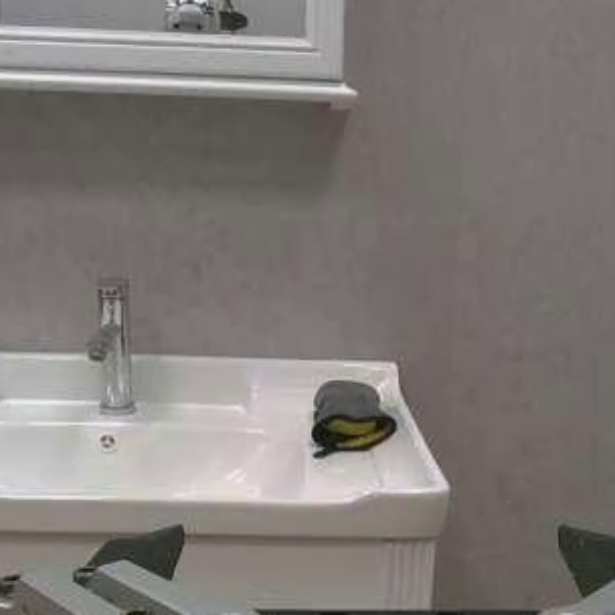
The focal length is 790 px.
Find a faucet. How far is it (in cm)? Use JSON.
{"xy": [108, 348], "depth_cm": 98.2}
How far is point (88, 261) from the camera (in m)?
1.125
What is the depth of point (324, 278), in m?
1.146
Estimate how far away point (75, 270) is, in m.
1.127
